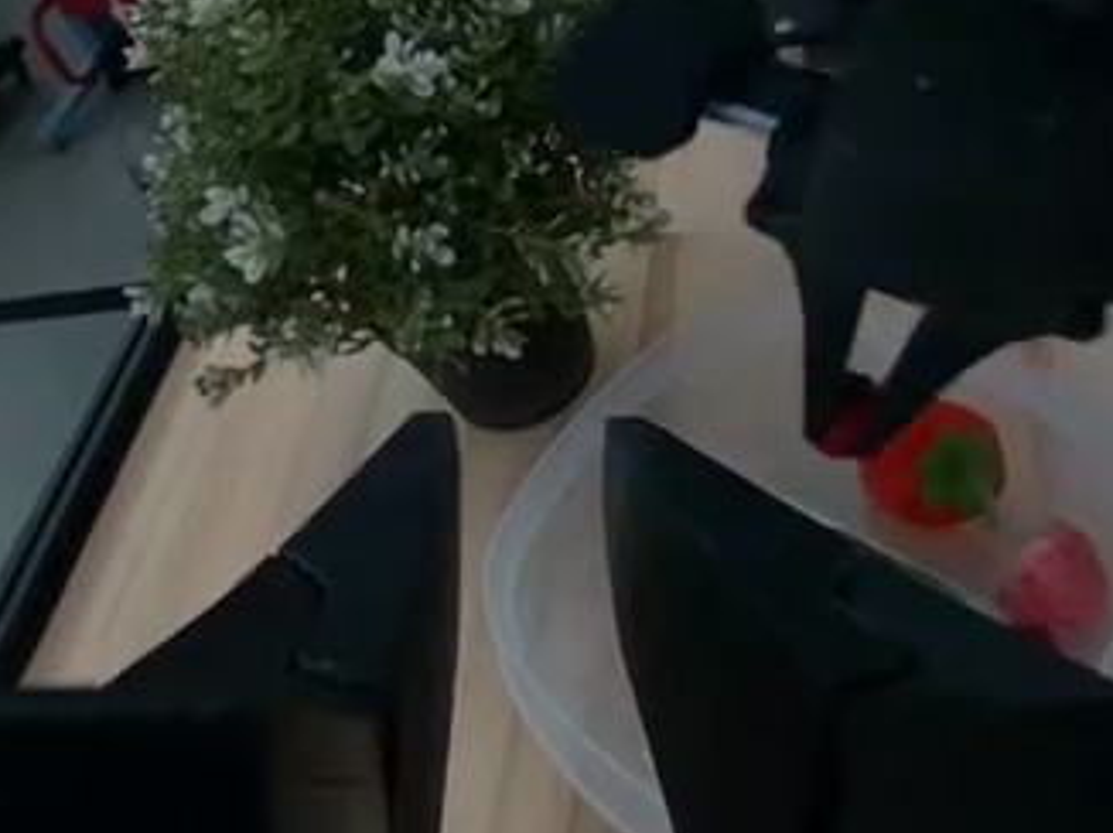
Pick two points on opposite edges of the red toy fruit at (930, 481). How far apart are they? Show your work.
Physical size: about 3.8 cm
Endpoints: (893, 513), (993, 431)
Size in pixels = sqrt((993 - 893)^2 + (513 - 431)^2) = 129 px
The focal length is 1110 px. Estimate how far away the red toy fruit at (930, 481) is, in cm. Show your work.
Distance from the camera = focal length * physical size / size in pixels = 1110 * 3.8 / 129 = 32.7 cm
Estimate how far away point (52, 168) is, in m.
2.750
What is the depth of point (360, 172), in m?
0.330
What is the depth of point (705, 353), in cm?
41.4
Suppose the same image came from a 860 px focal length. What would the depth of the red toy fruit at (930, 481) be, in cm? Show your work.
Distance from the camera = focal length * physical size / size in pixels = 860 * 3.8 / 129 = 25.3 cm
